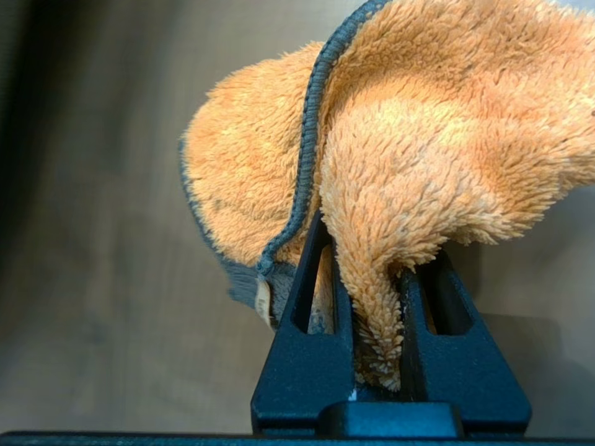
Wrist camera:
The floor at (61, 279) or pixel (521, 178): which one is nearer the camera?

Pixel (521, 178).

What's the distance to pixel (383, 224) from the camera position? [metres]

About 0.087 metres.

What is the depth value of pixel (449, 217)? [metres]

About 0.084 metres.

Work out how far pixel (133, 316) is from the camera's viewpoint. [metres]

About 0.208 metres.

